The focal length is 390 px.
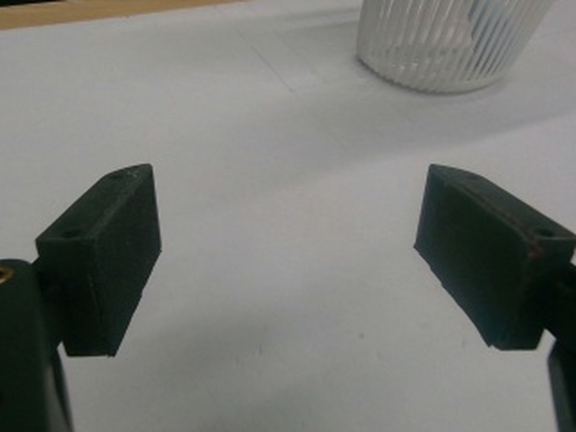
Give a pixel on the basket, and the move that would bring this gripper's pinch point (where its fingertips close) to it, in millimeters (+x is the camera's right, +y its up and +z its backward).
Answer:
(452,42), offset (107, 108, -149)

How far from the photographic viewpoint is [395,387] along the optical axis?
0.15 meters

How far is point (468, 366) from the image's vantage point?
0.515 feet

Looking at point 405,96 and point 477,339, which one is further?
point 405,96

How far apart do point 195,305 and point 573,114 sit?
30.3cm

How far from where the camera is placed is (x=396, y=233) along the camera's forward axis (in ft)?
0.65

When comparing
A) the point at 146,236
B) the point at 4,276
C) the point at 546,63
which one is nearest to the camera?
the point at 4,276

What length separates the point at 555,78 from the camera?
32.9 centimetres

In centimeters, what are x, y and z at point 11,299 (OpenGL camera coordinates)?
(-4.6, -1.4, -6.3)

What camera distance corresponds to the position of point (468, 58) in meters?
0.27

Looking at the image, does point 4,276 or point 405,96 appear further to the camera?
point 405,96

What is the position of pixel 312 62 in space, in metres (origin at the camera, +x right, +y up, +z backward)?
(0.018, 0.120, -0.305)

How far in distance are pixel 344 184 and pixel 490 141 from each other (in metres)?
0.11

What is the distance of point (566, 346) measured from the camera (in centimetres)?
7.3

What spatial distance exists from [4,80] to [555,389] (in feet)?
1.05

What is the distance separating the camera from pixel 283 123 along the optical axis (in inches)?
9.81

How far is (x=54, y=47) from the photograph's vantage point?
0.28m

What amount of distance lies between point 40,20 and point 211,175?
279mm
